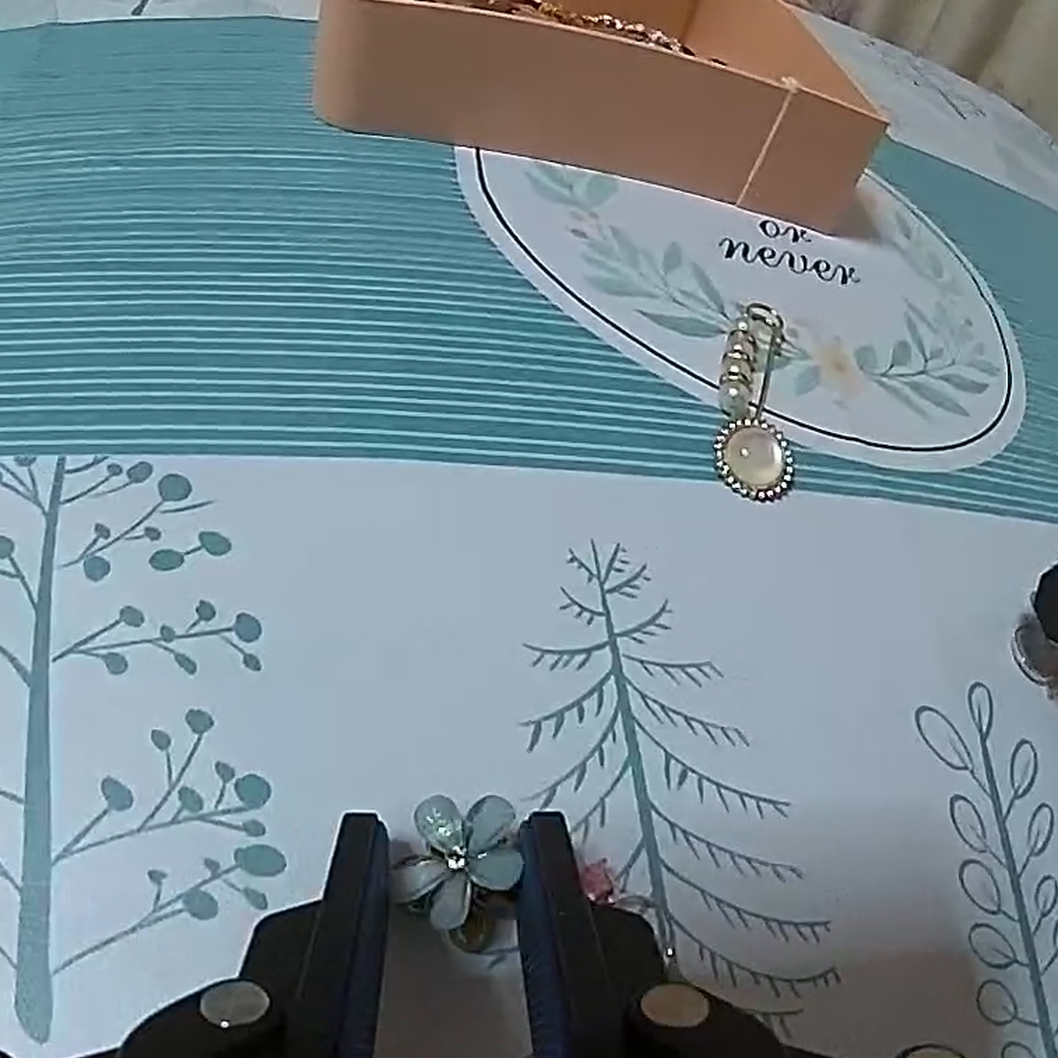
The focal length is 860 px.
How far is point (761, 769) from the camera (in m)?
0.148
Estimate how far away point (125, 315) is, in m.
0.176
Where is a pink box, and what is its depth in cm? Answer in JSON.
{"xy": [763, 123], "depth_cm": 21.6}
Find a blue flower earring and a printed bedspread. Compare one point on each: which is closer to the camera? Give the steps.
Blue flower earring: at (460, 874), depth ≈ 12.8 cm
Printed bedspread: at (134, 477), depth ≈ 15.6 cm
Comparison: 12.8 < 15.6
Closer: blue flower earring
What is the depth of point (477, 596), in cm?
15.5
